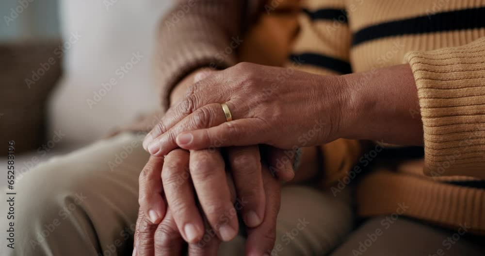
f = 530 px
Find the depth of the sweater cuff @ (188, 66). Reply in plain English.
Somewhere near 21.1 inches.
